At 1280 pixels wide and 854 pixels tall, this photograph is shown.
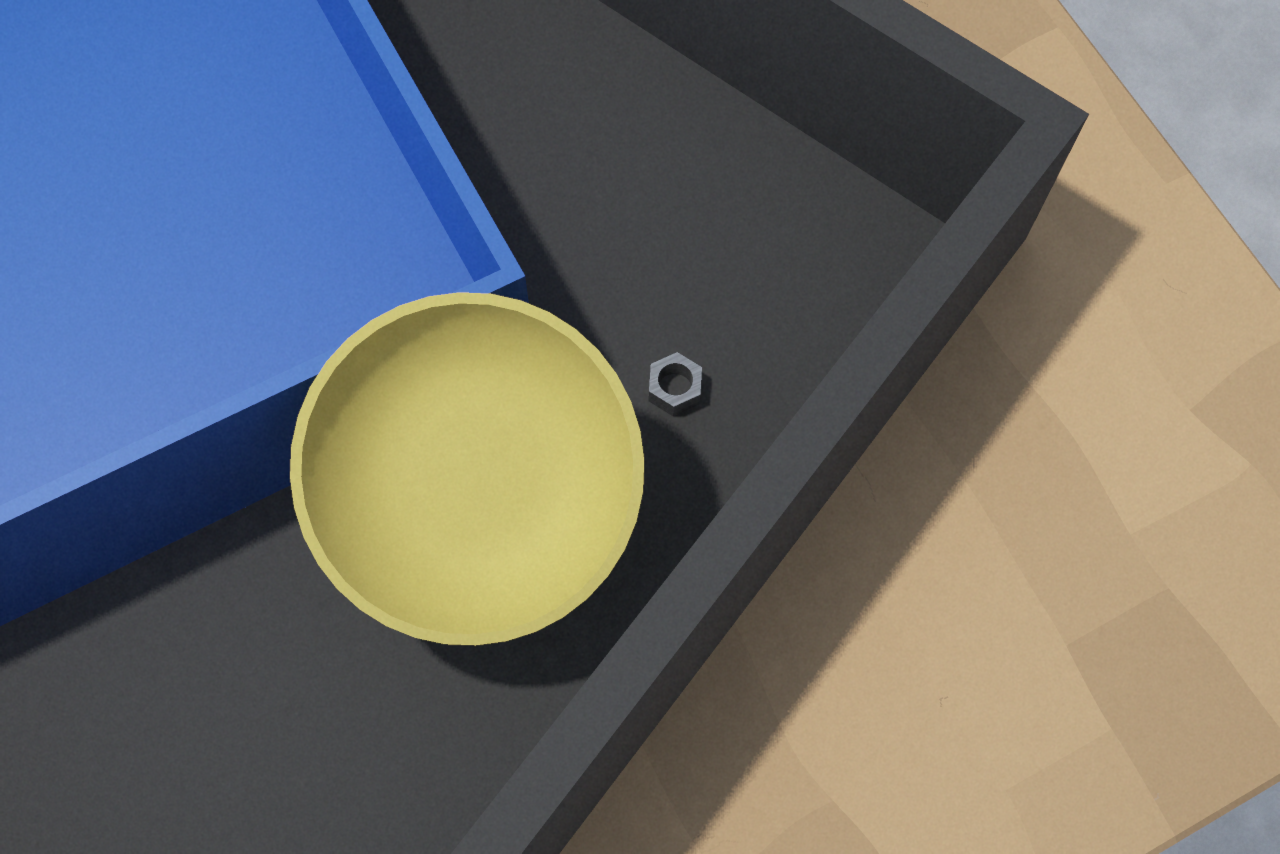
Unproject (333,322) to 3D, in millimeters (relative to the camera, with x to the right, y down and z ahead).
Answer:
(-98, -33, 490)

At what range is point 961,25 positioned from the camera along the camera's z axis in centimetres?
54.1

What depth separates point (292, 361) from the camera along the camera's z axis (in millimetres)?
485

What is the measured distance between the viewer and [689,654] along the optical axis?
41.0 centimetres

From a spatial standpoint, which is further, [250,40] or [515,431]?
[250,40]

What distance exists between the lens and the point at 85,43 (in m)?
0.528

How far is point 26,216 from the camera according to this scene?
1.650 ft

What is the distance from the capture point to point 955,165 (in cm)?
47.9

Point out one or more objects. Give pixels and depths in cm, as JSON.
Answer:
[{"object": "bowl", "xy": [467, 468], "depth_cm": 43.4}]

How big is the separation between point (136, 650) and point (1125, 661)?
0.294 metres

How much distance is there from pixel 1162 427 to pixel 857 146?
0.438ft

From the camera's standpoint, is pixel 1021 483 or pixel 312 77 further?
pixel 312 77

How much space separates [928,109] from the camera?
465mm

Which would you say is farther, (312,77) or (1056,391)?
(312,77)

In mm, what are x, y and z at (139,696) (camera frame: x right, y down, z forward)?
(-146, 79, 449)

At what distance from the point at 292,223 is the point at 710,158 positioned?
0.140 meters

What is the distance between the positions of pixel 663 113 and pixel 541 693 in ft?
0.664

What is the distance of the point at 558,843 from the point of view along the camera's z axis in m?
0.418
